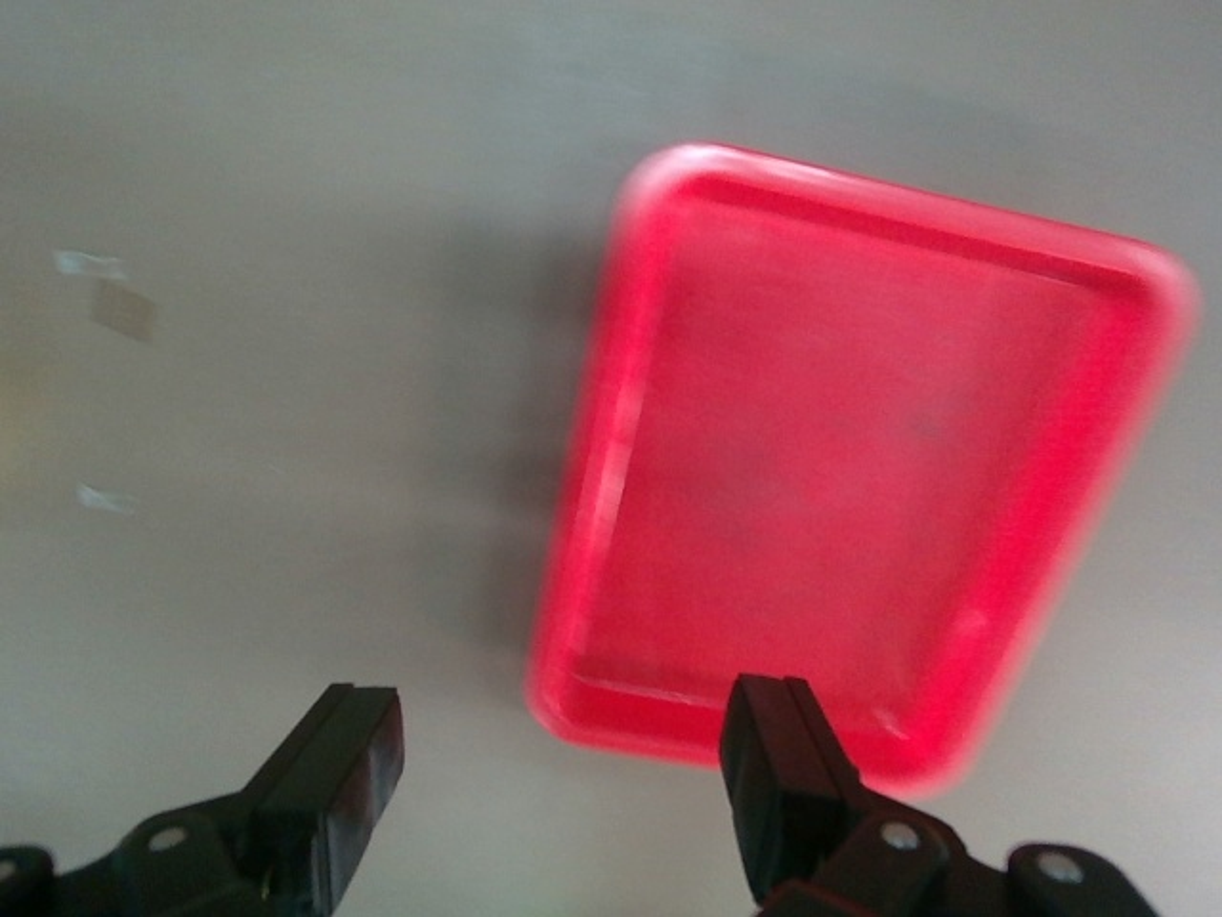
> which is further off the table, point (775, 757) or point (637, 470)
Point (775, 757).
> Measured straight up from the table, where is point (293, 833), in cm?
28.8 centimeters.
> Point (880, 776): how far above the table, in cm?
2.4 centimeters.
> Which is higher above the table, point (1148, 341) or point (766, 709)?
Point (766, 709).
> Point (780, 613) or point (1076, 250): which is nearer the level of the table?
Point (780, 613).
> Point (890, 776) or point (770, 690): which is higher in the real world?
Point (770, 690).
